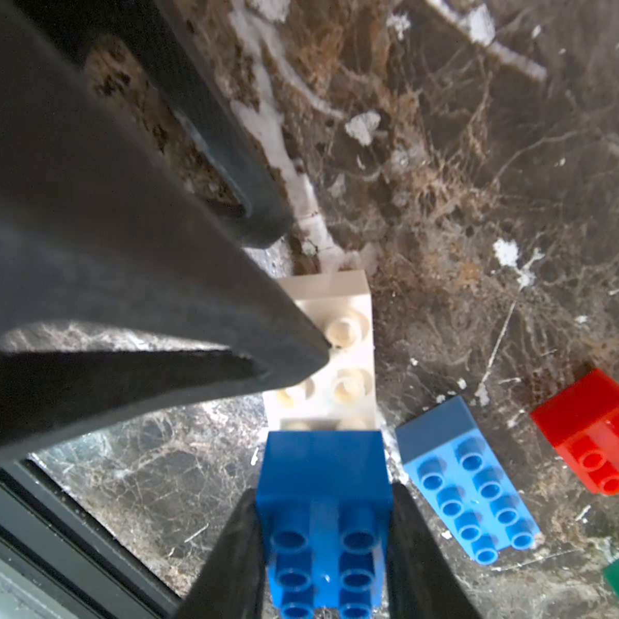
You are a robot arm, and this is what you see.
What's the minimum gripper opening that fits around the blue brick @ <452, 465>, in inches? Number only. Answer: 1.2
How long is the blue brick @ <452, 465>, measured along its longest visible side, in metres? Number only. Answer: 0.065
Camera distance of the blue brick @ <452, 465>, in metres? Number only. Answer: 0.133
